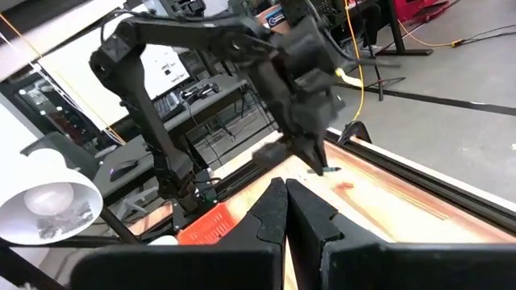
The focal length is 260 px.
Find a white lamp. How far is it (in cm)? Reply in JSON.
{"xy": [51, 197], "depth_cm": 39.6}
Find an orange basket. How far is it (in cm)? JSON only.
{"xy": [214, 225], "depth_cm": 54.3}
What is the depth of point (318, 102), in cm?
38.8
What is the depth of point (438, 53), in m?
2.587
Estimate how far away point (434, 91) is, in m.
2.098
